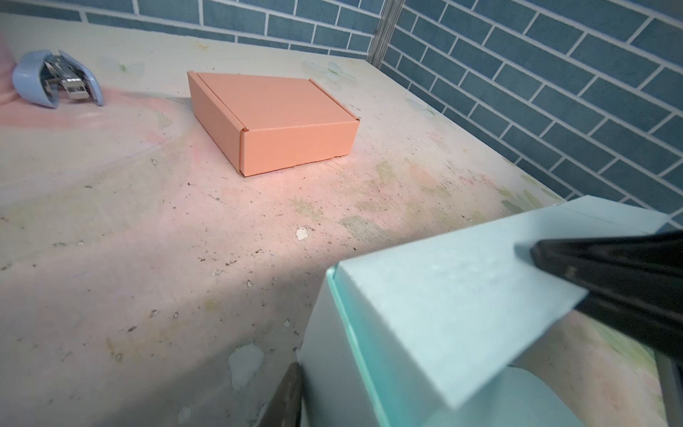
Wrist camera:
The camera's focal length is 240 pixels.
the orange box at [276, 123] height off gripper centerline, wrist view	3 in up
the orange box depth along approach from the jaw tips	7 in
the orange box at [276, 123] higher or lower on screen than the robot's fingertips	Higher
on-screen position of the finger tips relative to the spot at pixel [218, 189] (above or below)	Below
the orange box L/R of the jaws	Left
